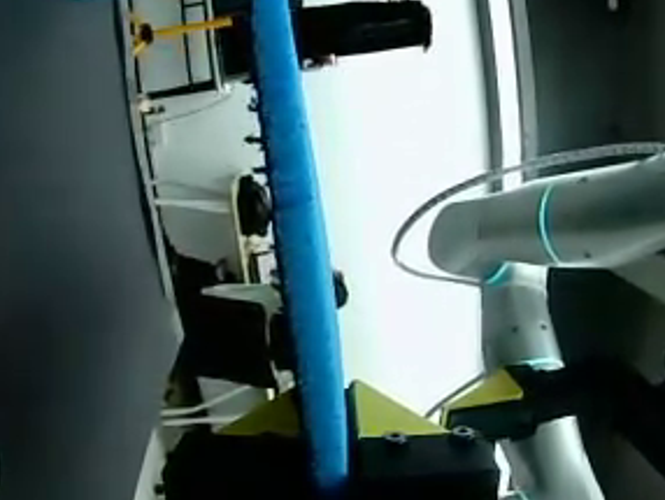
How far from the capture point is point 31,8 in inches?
17.50

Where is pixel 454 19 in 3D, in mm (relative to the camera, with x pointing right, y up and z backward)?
(852, 1582, -3065)

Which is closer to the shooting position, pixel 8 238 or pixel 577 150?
pixel 8 238

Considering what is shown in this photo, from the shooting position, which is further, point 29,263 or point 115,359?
point 115,359

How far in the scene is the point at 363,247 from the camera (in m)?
3.445

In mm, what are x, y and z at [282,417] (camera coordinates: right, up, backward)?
(-11, -36, -101)

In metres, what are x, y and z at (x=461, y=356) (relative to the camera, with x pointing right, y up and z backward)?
(1.050, -0.893, -3.883)

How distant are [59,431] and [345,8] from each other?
217.8cm

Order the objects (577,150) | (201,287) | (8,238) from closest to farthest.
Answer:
(8,238)
(201,287)
(577,150)

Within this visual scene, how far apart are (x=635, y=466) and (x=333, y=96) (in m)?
3.602

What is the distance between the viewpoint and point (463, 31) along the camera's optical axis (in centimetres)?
310.3

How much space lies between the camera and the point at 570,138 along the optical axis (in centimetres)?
295.4

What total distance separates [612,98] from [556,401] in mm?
3429

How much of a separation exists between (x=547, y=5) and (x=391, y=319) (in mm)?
2483

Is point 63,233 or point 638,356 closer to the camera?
point 63,233

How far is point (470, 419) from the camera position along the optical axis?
180 mm

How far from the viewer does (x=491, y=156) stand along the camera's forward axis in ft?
11.098

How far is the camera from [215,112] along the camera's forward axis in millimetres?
3050

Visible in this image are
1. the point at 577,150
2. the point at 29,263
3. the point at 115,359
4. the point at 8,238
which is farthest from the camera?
the point at 577,150

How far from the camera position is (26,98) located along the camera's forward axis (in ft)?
1.477

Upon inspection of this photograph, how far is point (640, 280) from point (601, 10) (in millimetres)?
1816

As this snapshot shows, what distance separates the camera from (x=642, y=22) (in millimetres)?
2370

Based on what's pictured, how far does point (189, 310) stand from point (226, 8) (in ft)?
5.430
